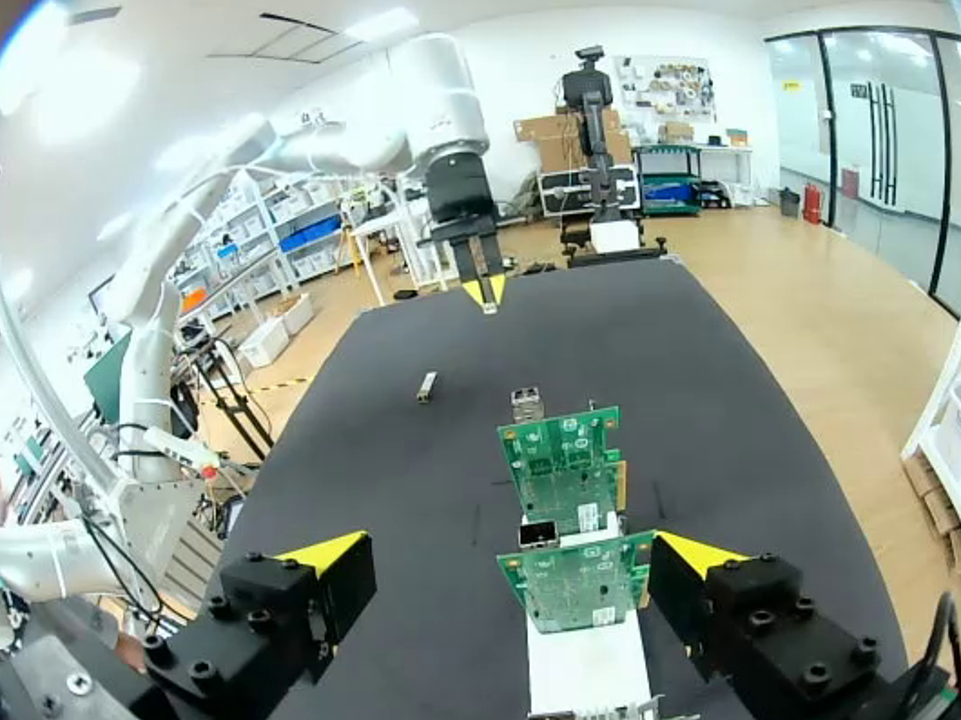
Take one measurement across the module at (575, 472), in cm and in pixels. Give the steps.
Physical size ≈ 6.4 cm
Edge pixels: (514, 484), (618, 465)
Size in pixels = √((618 − 514)² + (484 − 465)²) = 106 px
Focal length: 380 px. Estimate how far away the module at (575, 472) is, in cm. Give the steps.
Depth = focal length × physical size / size in pixels = 380 × 6.4 / 106 = 22.9 cm
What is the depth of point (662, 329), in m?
0.506
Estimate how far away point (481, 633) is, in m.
0.250
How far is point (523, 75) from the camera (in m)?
2.562
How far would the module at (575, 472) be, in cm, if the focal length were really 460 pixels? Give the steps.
Depth = focal length × physical size / size in pixels = 460 × 6.4 / 106 = 27.8 cm
